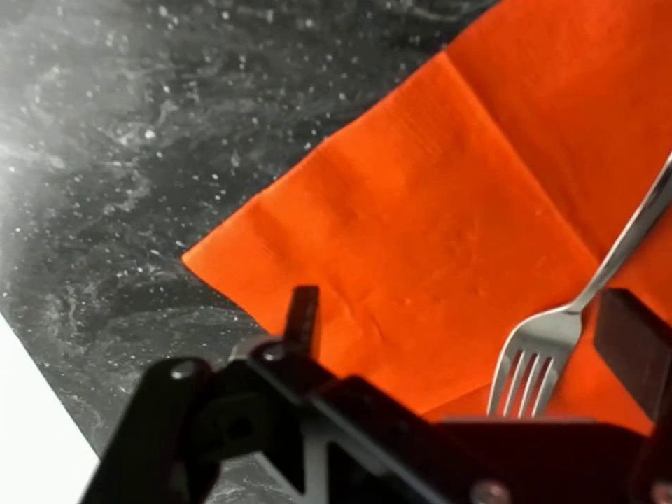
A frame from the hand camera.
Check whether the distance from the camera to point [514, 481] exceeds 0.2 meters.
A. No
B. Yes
A
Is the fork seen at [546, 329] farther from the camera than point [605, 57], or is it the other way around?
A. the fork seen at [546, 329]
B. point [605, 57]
A
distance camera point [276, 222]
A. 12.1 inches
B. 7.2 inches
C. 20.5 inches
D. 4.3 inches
B
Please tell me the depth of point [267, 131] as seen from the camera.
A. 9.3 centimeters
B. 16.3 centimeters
B
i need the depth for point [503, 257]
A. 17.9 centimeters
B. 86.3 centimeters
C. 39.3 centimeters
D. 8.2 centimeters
A
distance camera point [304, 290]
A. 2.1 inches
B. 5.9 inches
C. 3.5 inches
B
